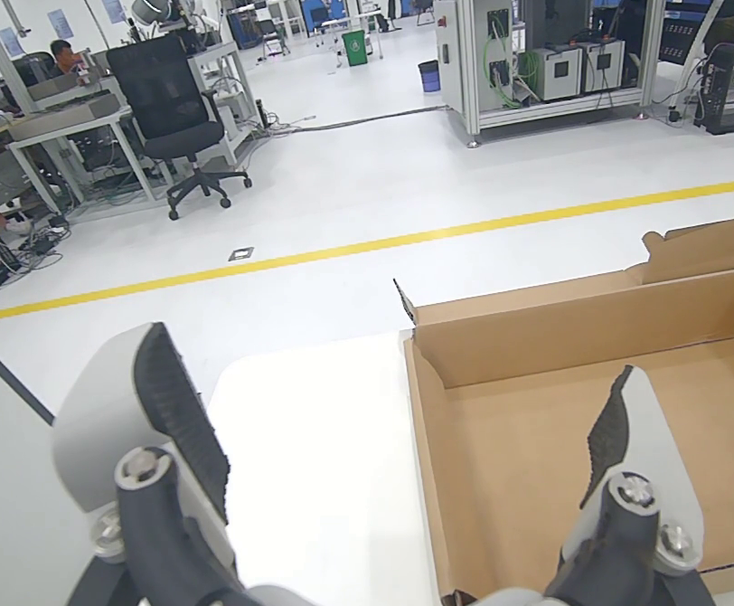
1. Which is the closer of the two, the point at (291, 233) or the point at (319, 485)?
point at (319, 485)
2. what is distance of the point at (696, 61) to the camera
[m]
2.64
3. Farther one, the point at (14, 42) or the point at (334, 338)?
point at (14, 42)
